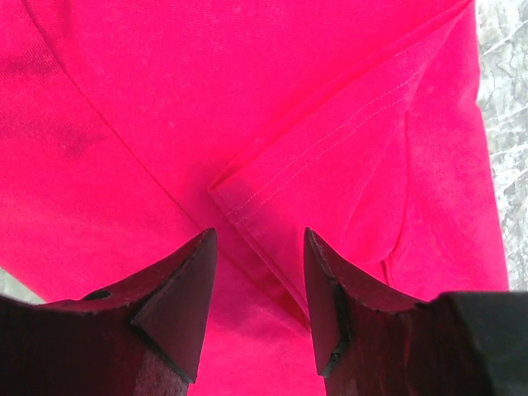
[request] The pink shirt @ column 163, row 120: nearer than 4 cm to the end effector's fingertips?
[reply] No.
